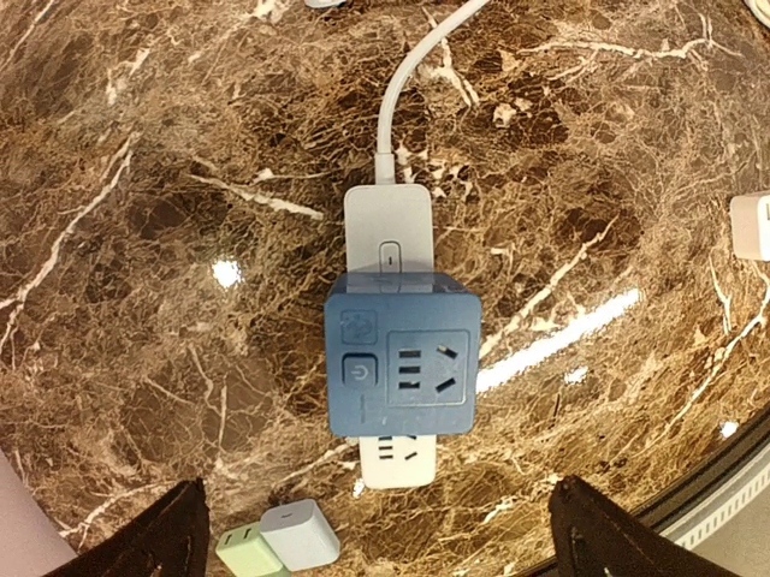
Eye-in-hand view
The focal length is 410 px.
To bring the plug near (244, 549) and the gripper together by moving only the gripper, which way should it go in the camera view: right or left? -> left
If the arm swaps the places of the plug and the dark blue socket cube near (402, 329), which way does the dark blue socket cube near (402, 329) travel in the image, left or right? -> left
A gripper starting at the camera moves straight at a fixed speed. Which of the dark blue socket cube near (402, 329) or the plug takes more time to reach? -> the plug
